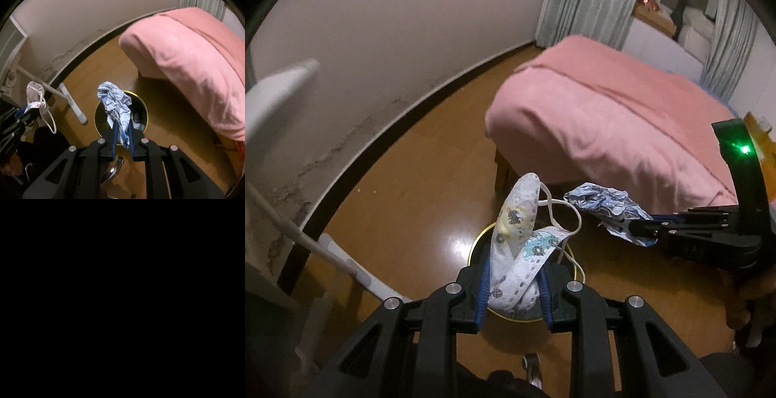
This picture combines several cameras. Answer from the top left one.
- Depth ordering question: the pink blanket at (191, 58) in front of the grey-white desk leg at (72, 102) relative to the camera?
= Yes
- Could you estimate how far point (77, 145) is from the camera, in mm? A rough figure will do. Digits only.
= 640
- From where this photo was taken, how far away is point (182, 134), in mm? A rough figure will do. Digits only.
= 555
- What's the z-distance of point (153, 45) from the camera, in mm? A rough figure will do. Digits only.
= 279
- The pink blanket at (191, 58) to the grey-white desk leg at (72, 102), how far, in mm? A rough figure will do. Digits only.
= 848
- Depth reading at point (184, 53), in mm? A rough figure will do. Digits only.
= 249
